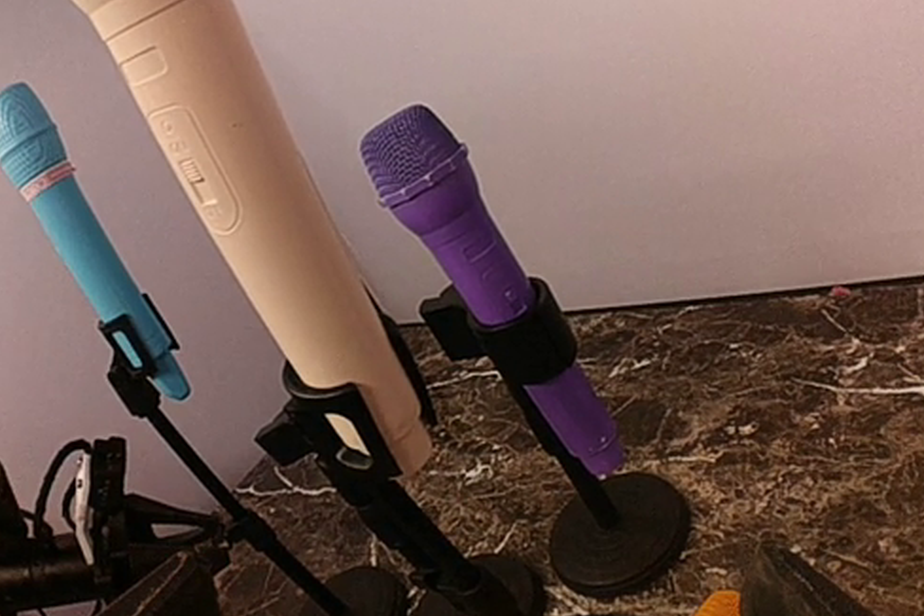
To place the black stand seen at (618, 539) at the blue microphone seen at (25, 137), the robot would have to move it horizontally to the left in the image.
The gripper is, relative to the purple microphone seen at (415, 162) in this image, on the right.
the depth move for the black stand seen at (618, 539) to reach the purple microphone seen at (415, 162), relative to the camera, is closer
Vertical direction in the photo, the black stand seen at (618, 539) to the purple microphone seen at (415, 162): up.
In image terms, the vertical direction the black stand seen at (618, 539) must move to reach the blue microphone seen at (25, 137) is up.
